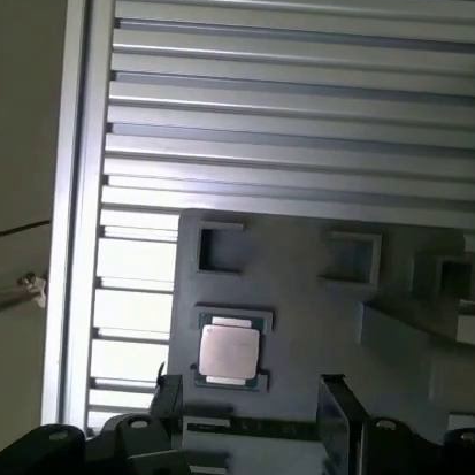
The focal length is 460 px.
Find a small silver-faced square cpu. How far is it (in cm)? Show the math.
Position in the image: (229, 349)
Endpoints: (201, 351), (258, 355)
Size in the image = √((258 − 201)² + (355 − 351)²) = 57 px
Real size ≈ 4.2 cm
Distance from the camera = focal length × real size ÷ size in the image = 460 × 4.2 ÷ 57 = 33.9 cm
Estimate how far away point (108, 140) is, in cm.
34.8
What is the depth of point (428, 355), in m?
0.216
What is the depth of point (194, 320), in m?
0.334
